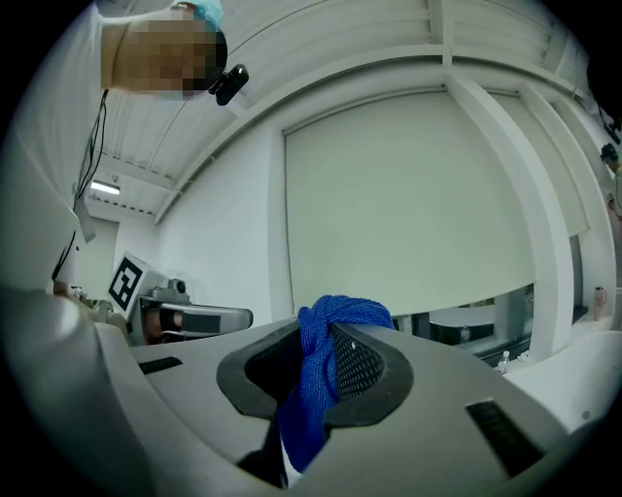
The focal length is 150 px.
larger camera distance point (193, 168) or point (271, 227) ... point (193, 168)
proximity winner point (218, 131) vs point (413, 154) ... point (413, 154)
distance camera to point (400, 127) ... 75cm
nearer the camera, point (388, 263) or point (342, 204) ... point (388, 263)
